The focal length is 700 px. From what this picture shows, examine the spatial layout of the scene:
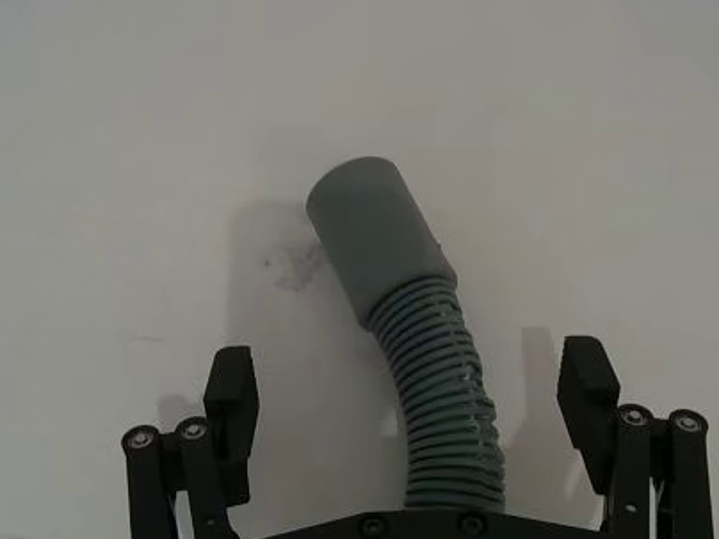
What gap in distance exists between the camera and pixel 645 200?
23.4 centimetres

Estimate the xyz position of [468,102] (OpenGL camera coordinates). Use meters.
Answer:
(0.039, 0.059, -0.250)

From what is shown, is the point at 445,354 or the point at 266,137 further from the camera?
the point at 266,137

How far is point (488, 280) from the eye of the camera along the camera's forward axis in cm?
21.9

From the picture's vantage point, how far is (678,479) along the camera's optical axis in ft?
0.45

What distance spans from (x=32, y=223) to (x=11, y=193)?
14 mm

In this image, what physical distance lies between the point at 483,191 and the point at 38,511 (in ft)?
0.54

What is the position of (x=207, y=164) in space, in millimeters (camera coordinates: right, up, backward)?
(-50, 35, -235)

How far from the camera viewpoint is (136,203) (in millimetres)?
228

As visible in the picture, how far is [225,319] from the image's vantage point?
0.21m

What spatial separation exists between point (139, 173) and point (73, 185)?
0.02 m

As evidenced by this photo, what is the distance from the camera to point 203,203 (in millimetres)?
229

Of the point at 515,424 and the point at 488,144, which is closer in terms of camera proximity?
the point at 515,424

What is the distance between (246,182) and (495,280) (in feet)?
0.29

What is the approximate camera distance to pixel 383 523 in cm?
11.8

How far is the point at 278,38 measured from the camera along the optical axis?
260 mm

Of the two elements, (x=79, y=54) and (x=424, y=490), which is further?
(x=79, y=54)
